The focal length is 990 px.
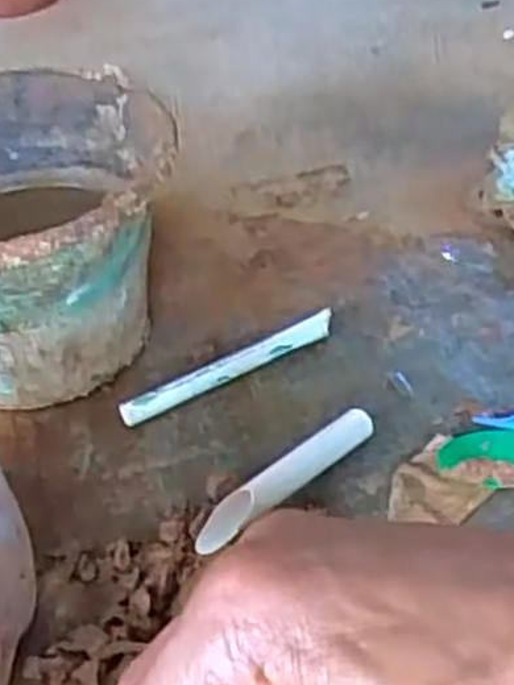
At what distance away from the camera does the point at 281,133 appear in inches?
39.18

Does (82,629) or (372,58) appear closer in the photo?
(82,629)

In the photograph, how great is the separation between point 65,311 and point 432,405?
25.6 cm

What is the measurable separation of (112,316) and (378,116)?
1.414 ft

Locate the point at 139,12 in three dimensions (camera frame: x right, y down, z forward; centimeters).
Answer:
(-14.1, -39.3, 121.8)

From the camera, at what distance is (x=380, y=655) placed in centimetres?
17.8

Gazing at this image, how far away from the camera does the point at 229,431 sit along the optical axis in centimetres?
68.2

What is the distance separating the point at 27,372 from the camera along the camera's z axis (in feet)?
2.260

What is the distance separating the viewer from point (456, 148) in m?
0.922

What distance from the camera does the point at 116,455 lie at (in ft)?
2.219

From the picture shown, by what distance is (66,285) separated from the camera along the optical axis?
2.109ft

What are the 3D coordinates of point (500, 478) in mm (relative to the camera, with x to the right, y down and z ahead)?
(152, 86, 614)

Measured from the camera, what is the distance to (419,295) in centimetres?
77.6

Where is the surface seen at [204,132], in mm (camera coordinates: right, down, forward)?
(-54, -217, 1048)

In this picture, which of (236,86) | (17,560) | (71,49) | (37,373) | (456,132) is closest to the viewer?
(17,560)

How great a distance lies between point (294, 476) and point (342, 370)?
126mm

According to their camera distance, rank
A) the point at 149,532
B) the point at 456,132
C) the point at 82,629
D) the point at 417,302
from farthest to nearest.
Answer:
1. the point at 456,132
2. the point at 417,302
3. the point at 149,532
4. the point at 82,629

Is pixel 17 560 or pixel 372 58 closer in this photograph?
pixel 17 560

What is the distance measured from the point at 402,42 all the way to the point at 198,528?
2.331 ft

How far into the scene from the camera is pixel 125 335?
72.1 cm

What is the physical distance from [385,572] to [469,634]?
0.021m

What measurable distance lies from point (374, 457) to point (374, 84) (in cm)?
52.8

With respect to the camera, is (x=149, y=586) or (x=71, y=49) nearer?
(x=149, y=586)
